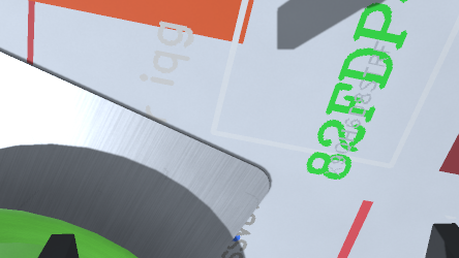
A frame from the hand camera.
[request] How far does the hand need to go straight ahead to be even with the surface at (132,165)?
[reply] 6 centimetres.
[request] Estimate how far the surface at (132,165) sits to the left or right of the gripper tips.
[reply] Left: 4 centimetres.
